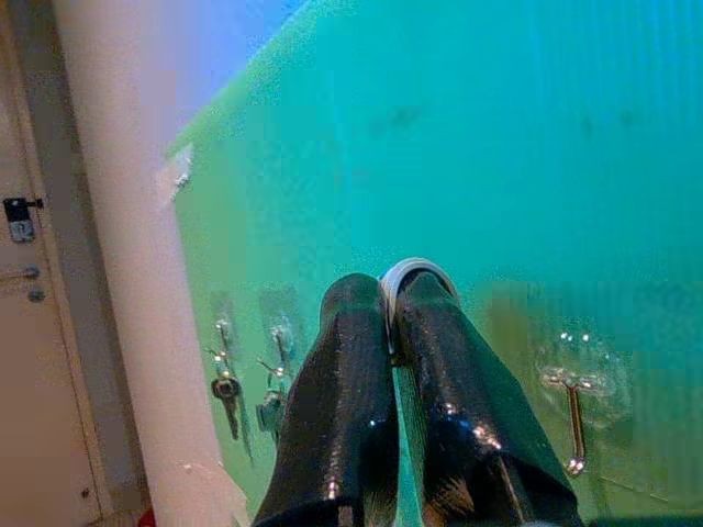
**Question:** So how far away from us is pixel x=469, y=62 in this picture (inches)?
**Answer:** 5.1 in

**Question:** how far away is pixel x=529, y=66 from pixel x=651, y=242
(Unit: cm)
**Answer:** 5.4 cm

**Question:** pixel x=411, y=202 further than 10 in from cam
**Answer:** No

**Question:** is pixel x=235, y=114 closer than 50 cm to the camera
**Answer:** Yes

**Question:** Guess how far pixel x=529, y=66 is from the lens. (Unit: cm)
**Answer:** 11.7 cm

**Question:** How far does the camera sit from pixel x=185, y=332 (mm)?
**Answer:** 477 mm

